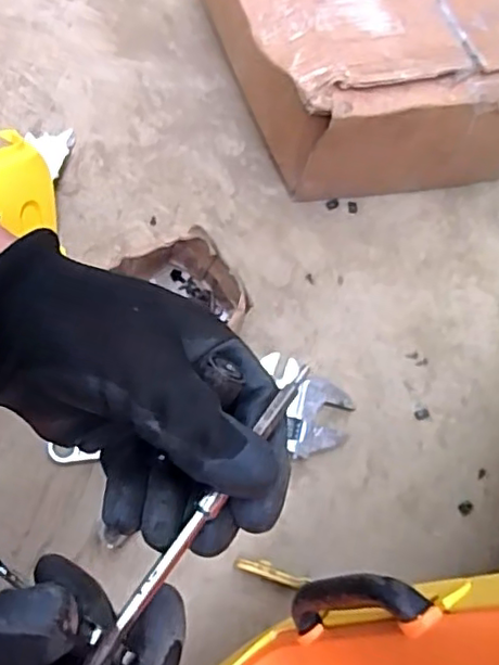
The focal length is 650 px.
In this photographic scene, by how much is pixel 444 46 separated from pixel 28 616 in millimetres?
709

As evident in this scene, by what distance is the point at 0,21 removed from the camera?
86.5cm

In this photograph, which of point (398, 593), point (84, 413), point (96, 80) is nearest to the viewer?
point (84, 413)

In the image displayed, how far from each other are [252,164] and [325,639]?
61.1 centimetres

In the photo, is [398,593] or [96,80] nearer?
[398,593]

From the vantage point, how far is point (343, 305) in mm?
862

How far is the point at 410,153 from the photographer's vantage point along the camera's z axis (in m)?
0.80

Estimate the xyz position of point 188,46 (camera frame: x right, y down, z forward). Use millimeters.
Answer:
(-93, -414, 919)

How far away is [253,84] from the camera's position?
2.615 feet

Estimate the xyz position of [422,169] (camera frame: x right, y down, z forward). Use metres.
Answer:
(0.205, -0.204, 0.850)

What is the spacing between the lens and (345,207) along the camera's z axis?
35.50 inches

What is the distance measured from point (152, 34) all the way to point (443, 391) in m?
0.62

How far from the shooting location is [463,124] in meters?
0.75

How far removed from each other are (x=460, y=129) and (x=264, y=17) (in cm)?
24.8

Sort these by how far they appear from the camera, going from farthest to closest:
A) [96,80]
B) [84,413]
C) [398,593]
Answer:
[96,80] > [398,593] > [84,413]

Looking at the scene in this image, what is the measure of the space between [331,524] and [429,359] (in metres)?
0.24

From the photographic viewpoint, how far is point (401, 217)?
908 mm

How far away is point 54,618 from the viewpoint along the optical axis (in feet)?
0.66

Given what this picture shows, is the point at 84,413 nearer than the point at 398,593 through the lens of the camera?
Yes

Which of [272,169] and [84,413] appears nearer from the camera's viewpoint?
[84,413]

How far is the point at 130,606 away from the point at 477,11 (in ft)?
2.47

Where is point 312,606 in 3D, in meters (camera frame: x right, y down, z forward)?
(0.037, 0.179, 0.446)

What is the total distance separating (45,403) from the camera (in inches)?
9.64
